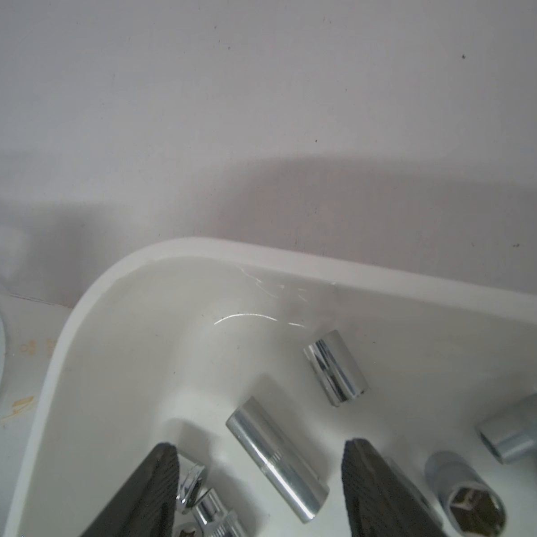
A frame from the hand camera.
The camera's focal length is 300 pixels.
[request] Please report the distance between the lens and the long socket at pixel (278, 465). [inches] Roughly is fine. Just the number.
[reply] 5
